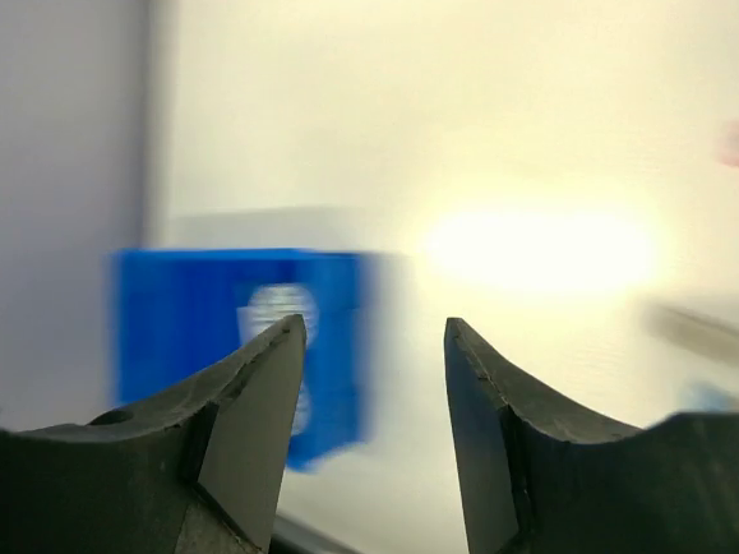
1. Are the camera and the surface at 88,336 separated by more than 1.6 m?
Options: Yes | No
No
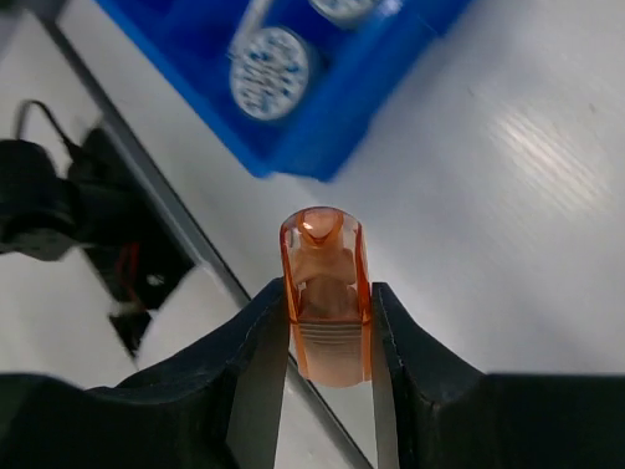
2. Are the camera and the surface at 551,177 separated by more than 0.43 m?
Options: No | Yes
No
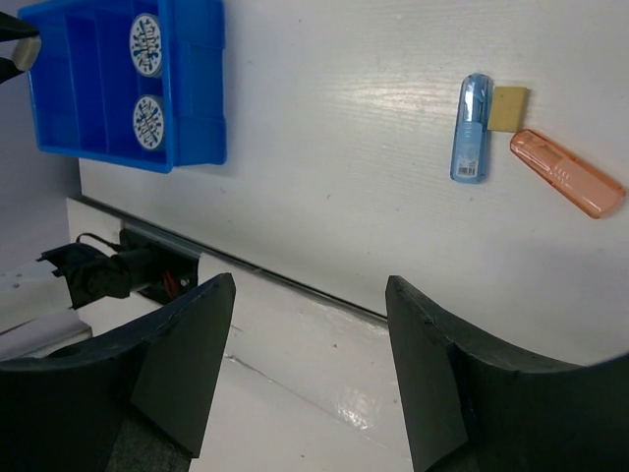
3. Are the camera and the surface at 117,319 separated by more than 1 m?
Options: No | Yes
No
